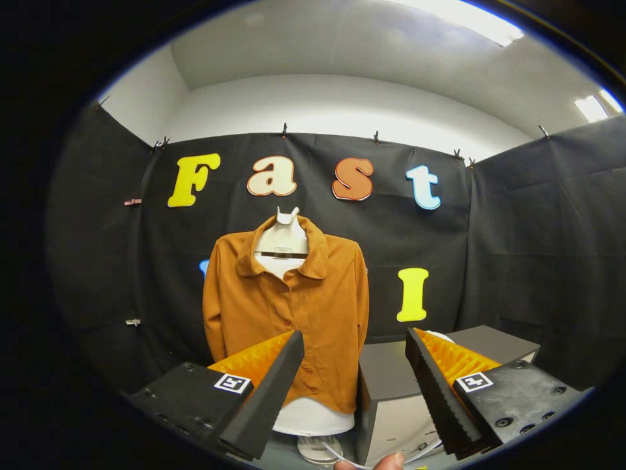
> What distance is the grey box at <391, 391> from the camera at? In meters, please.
0.302 meters.
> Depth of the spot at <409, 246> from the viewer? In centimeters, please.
That's 93.8 centimeters.
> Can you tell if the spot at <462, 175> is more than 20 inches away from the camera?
Yes.
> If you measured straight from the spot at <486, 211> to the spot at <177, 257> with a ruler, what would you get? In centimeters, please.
156.9 centimeters or so.
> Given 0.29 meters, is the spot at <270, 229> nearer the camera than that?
No.
